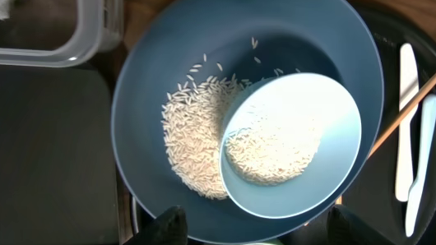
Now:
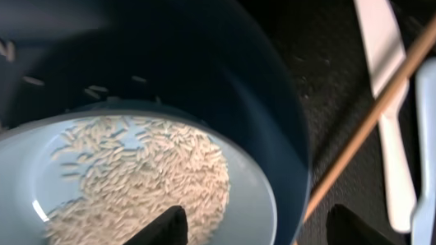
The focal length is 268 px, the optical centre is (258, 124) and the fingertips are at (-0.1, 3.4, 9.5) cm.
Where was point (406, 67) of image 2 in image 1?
[418, 96]
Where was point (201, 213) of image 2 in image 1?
[300, 155]
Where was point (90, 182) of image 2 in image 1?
[256, 120]
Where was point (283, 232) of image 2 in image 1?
[359, 158]
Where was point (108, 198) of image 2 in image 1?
[262, 131]
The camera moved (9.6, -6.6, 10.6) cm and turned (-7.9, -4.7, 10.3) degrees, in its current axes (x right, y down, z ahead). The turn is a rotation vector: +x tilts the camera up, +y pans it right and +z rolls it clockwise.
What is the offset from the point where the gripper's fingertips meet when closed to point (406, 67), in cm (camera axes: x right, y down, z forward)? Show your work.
In image 1: (418, 96)
Lens distortion: too large to triangulate
Depth ≈ 13.7 cm
Right of the camera ≈ 7.7 cm
Down from the camera ≈ -3.0 cm
Offset = (right, down, depth) - fingertips = (7.7, -3.0, 13.7) - (-0.1, 3.4, 9.5) = (7.8, -6.4, 4.2) cm
Between the fingers? no
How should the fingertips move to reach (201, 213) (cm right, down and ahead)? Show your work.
In image 1: (300, 155)
Lens distortion: small
With the camera's turn undone = (300, 155) rotated by (7.9, 4.7, -10.3) degrees = (324, 108)
Disparity in x = 324 - 201 = 123 px
Pixels from centre = 324 - 258 = 66 px
Depth = (focal length · move right - pixels from centre · move ahead) / disparity = (268 · 9.6 - 66 · 10.6) / 123 = (2572.8 - 699.6) / 123 = 1873.2 / 123 = 15.2 cm
Right of the camera = (x - centre x) · depth / focal length = (201 - 258) · 15.2 / 268 = -3.2 cm
Down from the camera = (y - centre y) · depth / focal length = (213 - 124) · 15.2 / 268 = 5.0 cm
Offset = (right, down, depth) - fingertips = (-3.2, 5.0, 15.2) - (-0.1, 3.4, 9.5) = (-3.1, 1.6, 5.7) cm
Between the fingers? no
